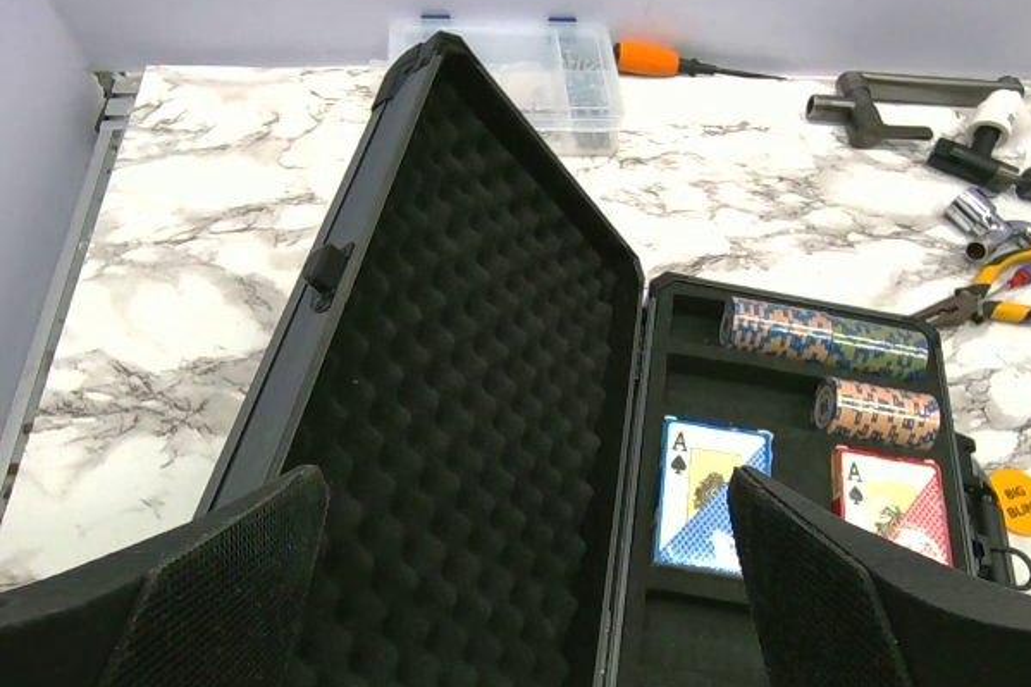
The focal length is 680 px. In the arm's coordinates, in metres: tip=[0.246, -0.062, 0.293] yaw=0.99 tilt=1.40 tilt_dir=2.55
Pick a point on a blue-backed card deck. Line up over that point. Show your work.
Blue-backed card deck: pixel (701, 451)
Spot straight below the gripper: (506, 651)
Gap right in the picture ≈ 0.112 m
Gap up in the picture ≈ 0.115 m
Picture right, in the arm's axes = (cos(yaw), sin(yaw)) = (cos(0.99), sin(0.99)) = (0.549, 0.836)
Picture up, in the arm's axes = (-sin(yaw), cos(yaw)) = (-0.836, 0.549)
Move = gap right * picture right + gap up * picture up = 0.112 * (0.549, 0.836) + 0.115 * (-0.836, 0.549) = (-0.035, 0.157) m
Target = tip + move = (0.246, -0.062) + (-0.035, 0.157) = (0.211, 0.095) m
Length of the move = sqrt((-0.035)^2 + 0.157^2) = 0.161 m
Lined up before moving (within 0.02 m)? 0.161 >= 0.02, so no
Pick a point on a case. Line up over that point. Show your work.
Case: pixel (475, 374)
Spot straight below the gripper: (506, 651)
Gap right in the picture ≈ -0.021 m
Gap up in the picture ≈ 0.124 m
Picture right, in the arm's axes = (cos(yaw), sin(yaw)) = (cos(0.99), sin(0.99)) = (0.549, 0.836)
Picture up, in the arm's axes = (-sin(yaw), cos(yaw)) = (-0.836, 0.549)
Move = gap right * picture right + gap up * picture up = -0.021 * (0.549, 0.836) + 0.124 * (-0.836, 0.549) = (-0.115, 0.051) m
Target = tip + move = (0.246, -0.062) + (-0.115, 0.051) = (0.131, -0.011) m
Length of the move = sqrt((-0.115)^2 + 0.051^2) = 0.126 m
Lined up before moving (within 0.02 m)? 0.126 >= 0.02, so no
